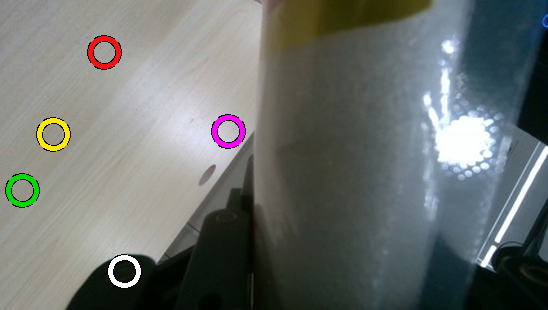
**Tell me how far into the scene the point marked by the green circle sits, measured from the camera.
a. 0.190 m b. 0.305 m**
a

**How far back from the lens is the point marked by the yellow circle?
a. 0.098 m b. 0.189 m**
b

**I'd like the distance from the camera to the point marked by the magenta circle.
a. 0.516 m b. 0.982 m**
a

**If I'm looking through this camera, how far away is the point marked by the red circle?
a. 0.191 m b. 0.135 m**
a

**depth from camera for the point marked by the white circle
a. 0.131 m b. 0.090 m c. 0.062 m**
c

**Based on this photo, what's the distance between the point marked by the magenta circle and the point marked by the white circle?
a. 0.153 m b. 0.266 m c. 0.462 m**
c

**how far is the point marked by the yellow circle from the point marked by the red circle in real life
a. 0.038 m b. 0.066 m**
b

